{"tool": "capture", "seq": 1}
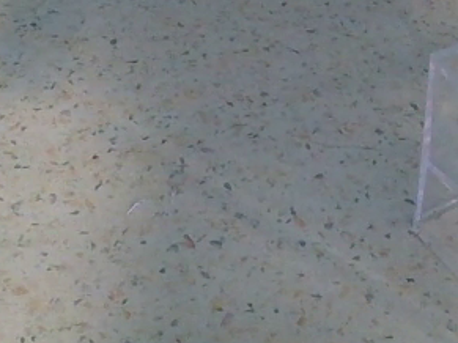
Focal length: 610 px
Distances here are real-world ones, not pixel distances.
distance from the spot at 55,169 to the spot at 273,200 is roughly 3.1 in
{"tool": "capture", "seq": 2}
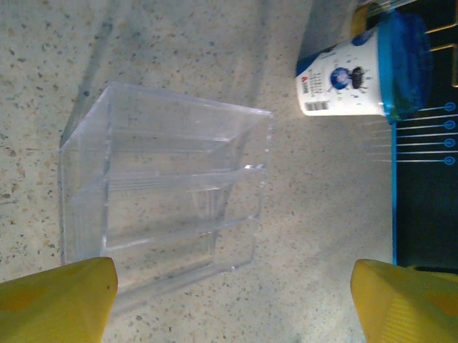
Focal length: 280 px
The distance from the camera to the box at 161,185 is 7.5 in.
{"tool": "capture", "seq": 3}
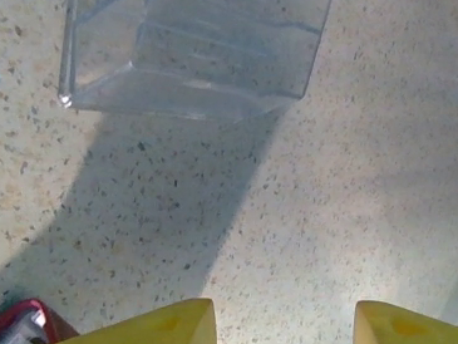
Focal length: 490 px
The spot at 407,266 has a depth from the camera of 19.2 in.
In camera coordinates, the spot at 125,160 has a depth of 9.1 in.
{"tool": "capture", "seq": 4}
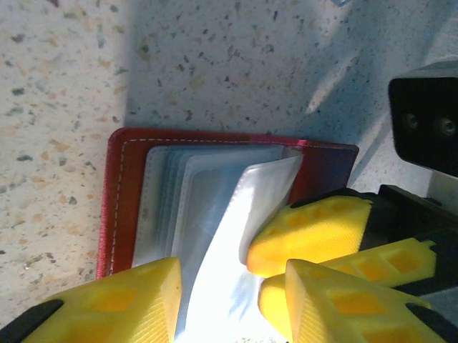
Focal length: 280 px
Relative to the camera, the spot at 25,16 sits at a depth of 2.3 in.
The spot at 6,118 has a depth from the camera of 2.5 in.
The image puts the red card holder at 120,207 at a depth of 3.4 in.
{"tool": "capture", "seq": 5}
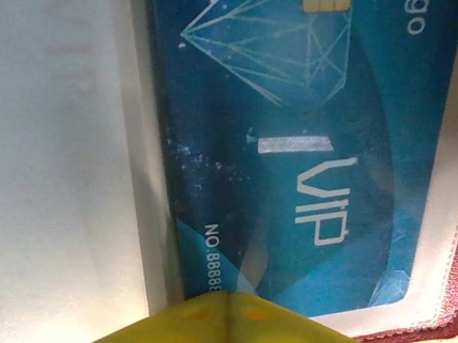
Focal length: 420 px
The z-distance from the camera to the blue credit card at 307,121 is 3.0 in.
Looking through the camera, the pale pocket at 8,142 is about 2.8 in away.
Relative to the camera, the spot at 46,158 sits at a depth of 2.9 in.
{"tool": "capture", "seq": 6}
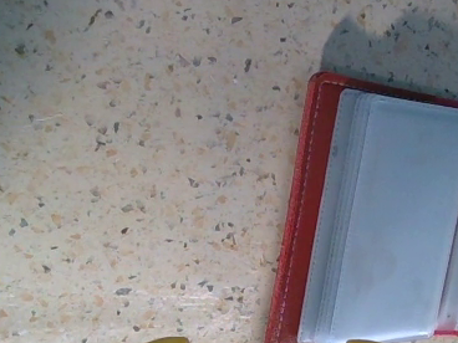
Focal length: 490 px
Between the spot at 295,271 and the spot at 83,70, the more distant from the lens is the spot at 295,271.
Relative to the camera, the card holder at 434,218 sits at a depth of 7.2 in.
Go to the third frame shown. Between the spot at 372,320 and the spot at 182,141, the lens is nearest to the spot at 372,320.
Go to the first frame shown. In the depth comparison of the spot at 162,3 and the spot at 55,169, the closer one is the spot at 55,169.
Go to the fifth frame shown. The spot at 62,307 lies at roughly 3.5 in from the camera.
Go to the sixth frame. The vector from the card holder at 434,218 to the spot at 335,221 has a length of 1.7 in.
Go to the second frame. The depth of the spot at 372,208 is 19.7 in.
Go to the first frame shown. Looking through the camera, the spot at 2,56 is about 10.6 in away.
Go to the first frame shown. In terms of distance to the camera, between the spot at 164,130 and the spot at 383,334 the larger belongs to the spot at 164,130.
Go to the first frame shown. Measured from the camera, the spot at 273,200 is 8.9 in away.
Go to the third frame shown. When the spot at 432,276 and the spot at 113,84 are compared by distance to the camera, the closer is the spot at 113,84.
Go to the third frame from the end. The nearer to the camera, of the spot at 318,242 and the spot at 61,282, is the spot at 61,282.
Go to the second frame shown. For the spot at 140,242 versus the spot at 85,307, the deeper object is the spot at 140,242.
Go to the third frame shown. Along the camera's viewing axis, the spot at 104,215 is 9.0 in out.
